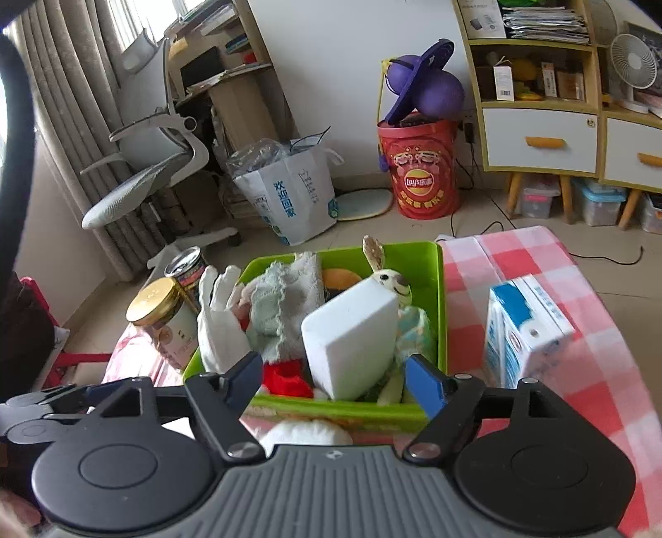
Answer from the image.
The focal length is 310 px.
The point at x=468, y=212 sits 0.982 meters from the camera.
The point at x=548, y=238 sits 0.368 meters from the camera.
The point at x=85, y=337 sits 1.193 meters from the camera.
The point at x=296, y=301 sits 0.286 meters from the camera.
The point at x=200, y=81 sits 1.283 meters from the camera.
